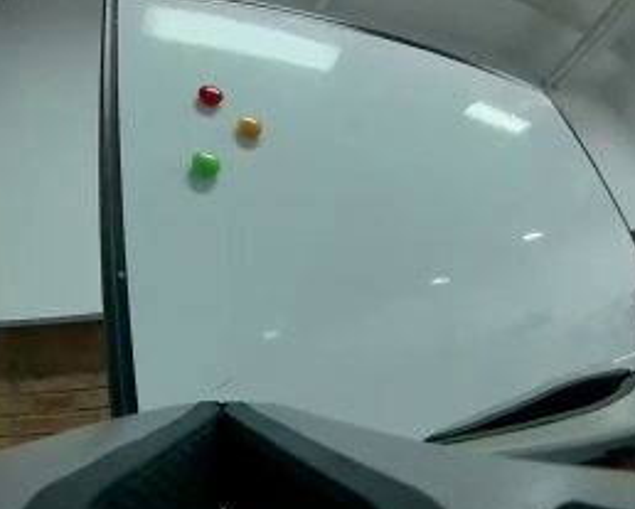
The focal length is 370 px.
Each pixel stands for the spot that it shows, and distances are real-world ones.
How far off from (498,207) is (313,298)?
37.2cm

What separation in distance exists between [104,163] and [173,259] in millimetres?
112

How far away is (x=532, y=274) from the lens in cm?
53.5

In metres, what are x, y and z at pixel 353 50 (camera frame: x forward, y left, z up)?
(0.578, -0.072, 0.336)

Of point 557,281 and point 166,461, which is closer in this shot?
point 166,461

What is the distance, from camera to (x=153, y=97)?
347 mm

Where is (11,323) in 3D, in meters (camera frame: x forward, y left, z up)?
(0.767, 0.797, -0.204)

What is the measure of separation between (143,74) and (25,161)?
35.84 inches

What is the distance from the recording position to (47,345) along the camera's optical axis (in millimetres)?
882

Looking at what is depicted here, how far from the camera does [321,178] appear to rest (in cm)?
40.7

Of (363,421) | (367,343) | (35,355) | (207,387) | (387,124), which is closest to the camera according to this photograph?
(207,387)

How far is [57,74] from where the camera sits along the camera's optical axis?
106.7 centimetres

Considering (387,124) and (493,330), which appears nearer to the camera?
(493,330)

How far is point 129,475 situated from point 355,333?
29.6 centimetres

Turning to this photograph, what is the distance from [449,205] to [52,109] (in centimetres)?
127.0

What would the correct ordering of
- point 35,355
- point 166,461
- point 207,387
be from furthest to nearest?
1. point 35,355
2. point 207,387
3. point 166,461

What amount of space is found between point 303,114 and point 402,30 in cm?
229.1

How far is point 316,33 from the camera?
555 millimetres

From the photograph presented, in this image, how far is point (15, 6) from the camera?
1089 millimetres

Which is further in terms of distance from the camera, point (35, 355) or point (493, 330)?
point (35, 355)

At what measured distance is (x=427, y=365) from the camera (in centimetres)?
37.1

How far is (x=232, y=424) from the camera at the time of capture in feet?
0.32

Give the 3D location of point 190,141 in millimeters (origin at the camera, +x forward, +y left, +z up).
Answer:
(347, 124, 115)
